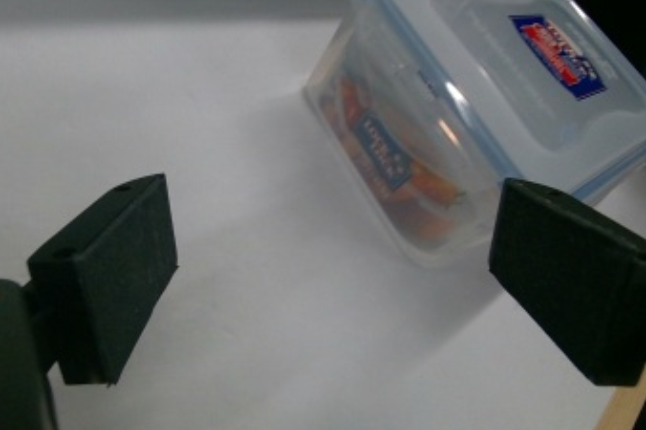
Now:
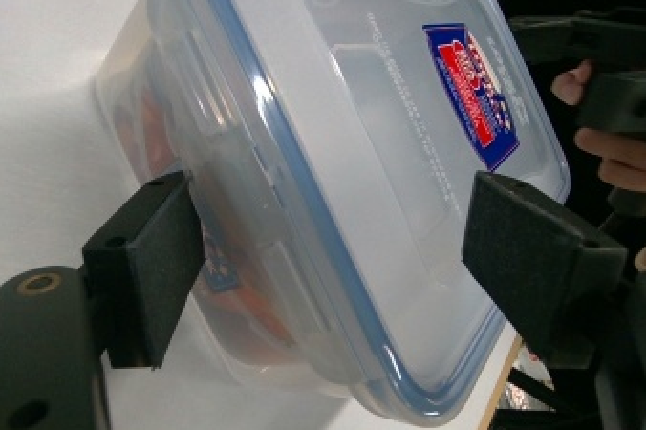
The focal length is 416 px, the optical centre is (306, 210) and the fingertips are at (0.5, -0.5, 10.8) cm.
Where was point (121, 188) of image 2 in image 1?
[325, 148]
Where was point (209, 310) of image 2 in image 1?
[390, 208]
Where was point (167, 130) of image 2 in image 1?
[359, 94]
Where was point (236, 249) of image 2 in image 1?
[409, 147]
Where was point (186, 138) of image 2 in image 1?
[374, 91]
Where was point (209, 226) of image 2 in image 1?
[389, 143]
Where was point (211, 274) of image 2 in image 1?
[391, 177]
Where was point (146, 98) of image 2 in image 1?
[343, 81]
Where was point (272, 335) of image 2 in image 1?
[438, 204]
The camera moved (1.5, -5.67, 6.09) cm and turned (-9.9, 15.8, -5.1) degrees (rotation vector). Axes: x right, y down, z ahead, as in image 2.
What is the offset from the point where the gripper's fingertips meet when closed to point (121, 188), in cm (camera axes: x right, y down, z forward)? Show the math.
Same point in image 1: (325, 148)
Lens distortion: small
Without the rotation = (325, 148) rotated by (9.9, -15.8, 5.1) degrees = (216, 66)
Disparity in y = 66 − 188 = -122 px
Pixels from centre = 66 − 210 = -144 px
Depth = (focal length × move down − pixels from centre × move ahead) / disparity = (416 × (-5.67) − (-144) × 6.09) / (-122) = (-2358.72 − (-876.96)) / (-122) = -1481.76 / (-122) = 12.1 cm
Right of the camera = (x − centre x) × depth / focal length = (121 − 306) × 12.1 / 416 = -5.4 cm
Down from the camera = (y − centre y) × depth / focal length = (188 − 210) × 12.1 / 416 = -0.6 cm
From the fingertips = (right, down, depth) − fingertips = (-5.4, -0.6, 12.1) − (0.5, -0.5, 10.8) = (-5.9, -0.1, 1.3) cm
Would the fingertips close on that exact spot? no
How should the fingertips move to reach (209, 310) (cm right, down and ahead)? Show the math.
Same point in image 1: (390, 208)
Lens distortion: small
Without the rotation = (390, 208) rotated by (9.9, -15.8, 5.1) degrees = (277, 138)
Disparity in y = 138 − 310 = -172 px
Pixels from centre = 138 − 210 = -72 px
Depth = (focal length × move down − pixels from centre × move ahead) / disparity = (416 × (-5.67) − (-72) × 6.09) / (-172) = (-2358.72 − (-438.48)) / (-172) = -1920.24 / (-172) = 11.2 cm
Right of the camera = (x − centre x) × depth / focal length = (209 − 306) × 11.2 / 416 = -2.6 cm
Down from the camera = (y − centre y) × depth / focal length = (310 − 210) × 11.2 / 416 = 2.7 cm
From the fingertips = (right, down, depth) − fingertips = (-2.6, 2.7, 11.2) − (0.5, -0.5, 10.8) = (-3.1, 3.2, 0.4) cm
Would the fingertips close on that exact spot? no
